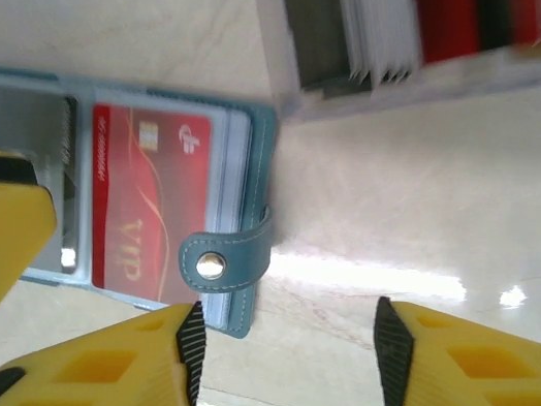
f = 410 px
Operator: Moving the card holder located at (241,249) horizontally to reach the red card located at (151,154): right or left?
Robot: Left
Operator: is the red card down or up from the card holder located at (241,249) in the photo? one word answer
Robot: Up
